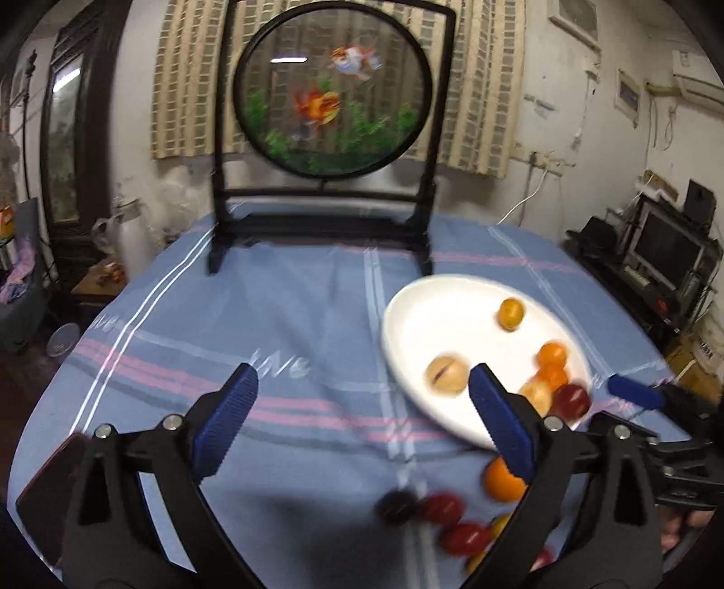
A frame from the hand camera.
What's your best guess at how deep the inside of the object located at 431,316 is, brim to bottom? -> 0.030 m
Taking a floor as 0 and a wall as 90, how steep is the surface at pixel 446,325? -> 4°
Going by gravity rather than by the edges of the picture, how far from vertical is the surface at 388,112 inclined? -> 1°
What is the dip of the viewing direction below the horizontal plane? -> 36°
